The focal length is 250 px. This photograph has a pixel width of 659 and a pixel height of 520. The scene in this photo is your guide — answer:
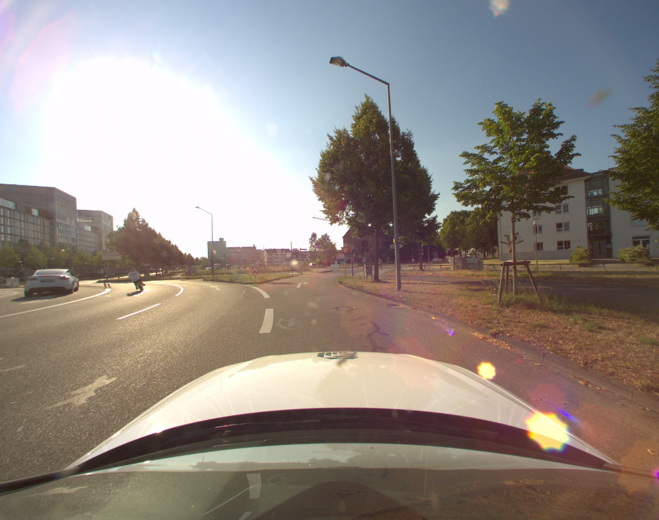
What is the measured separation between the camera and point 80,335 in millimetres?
5698

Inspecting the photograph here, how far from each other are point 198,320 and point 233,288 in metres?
10.5

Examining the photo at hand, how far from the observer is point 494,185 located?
22.0ft

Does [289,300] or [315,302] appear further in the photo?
[289,300]

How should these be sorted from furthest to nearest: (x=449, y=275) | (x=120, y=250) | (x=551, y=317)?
(x=120, y=250)
(x=449, y=275)
(x=551, y=317)

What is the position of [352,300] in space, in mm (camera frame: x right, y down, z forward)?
(705, 1620, 9667)

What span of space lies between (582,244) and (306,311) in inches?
1801

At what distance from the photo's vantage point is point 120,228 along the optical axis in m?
50.8

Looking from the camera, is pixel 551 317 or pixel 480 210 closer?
pixel 551 317

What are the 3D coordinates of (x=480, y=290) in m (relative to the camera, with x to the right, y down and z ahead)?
(5.92, 1.26, 9.95)

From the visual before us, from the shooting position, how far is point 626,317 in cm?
533

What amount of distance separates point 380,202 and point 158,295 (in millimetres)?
13330

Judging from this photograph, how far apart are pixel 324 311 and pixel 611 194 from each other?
14027 millimetres

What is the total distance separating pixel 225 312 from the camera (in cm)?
793

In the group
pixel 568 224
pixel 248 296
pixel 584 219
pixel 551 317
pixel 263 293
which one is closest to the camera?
pixel 551 317

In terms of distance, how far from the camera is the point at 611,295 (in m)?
7.62

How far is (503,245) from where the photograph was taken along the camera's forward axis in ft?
137

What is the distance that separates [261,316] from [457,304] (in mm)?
5754

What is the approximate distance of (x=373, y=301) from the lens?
928cm

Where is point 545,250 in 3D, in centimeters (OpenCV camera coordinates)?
(3275, -129, 3823)

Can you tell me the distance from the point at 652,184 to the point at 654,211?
1377 millimetres

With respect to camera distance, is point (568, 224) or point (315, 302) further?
point (568, 224)

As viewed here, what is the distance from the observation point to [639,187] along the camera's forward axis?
9.29m
